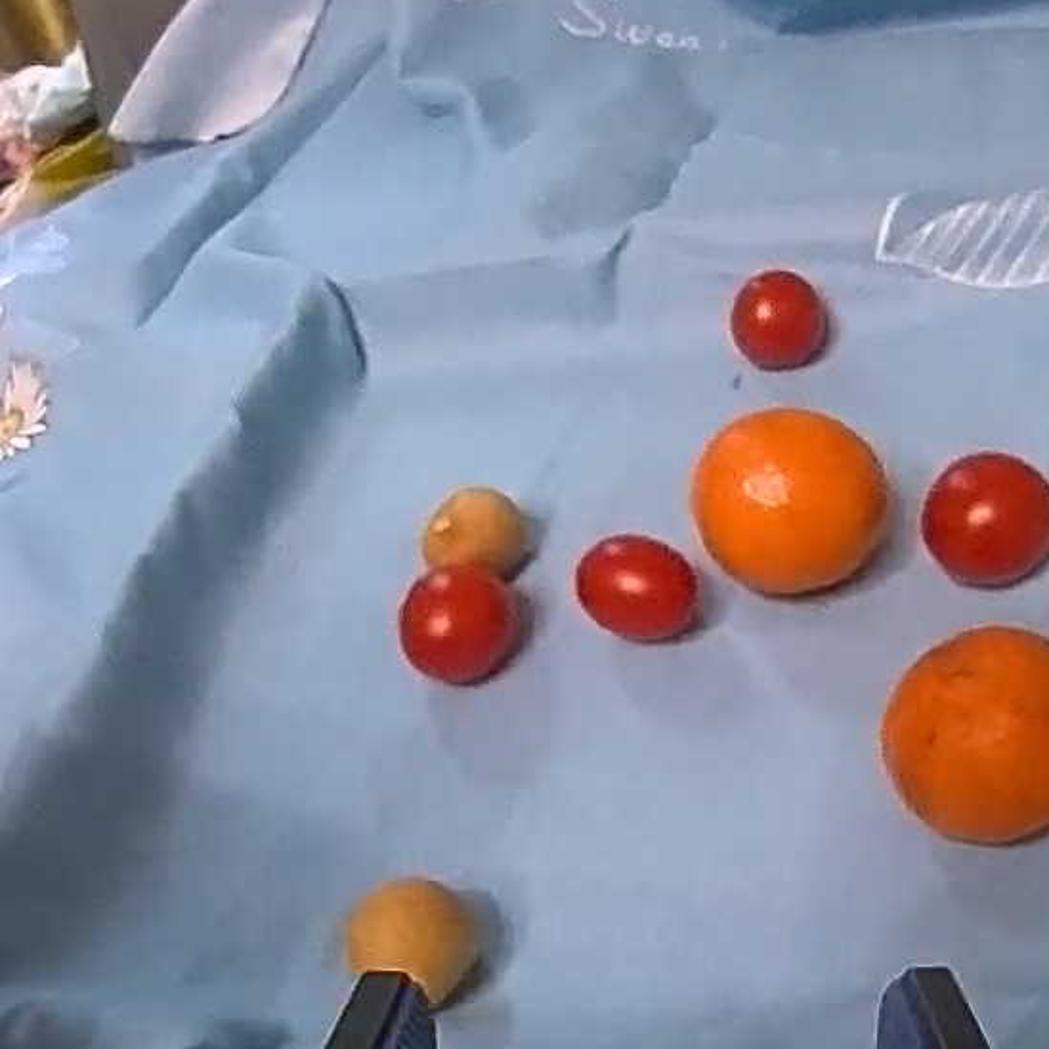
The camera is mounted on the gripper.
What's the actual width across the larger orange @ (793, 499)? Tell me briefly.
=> A grasp on the larger orange @ (793, 499) requires a jaw opening of about 4.5cm.
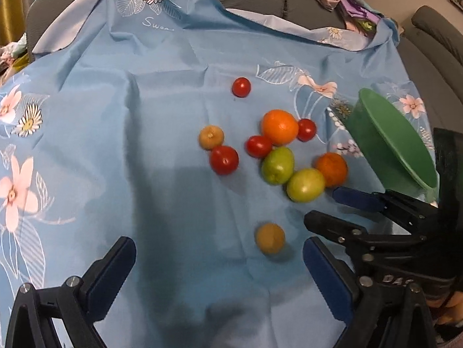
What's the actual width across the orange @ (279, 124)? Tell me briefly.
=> A grasp on the orange @ (279, 124) requires a jaw opening of about 4.5cm.
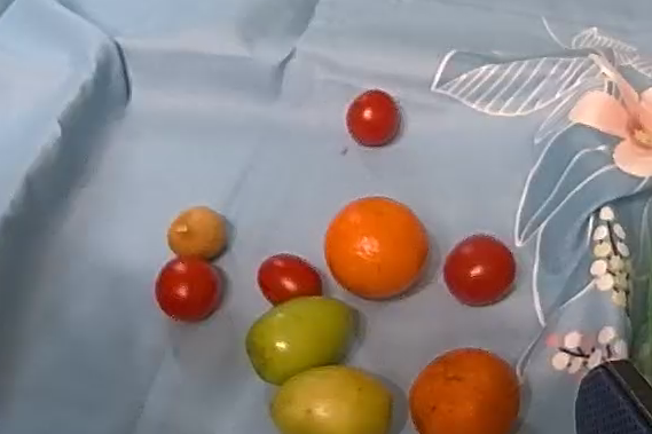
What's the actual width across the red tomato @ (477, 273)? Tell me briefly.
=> A grasp on the red tomato @ (477, 273) requires a jaw opening of about 3.1cm.
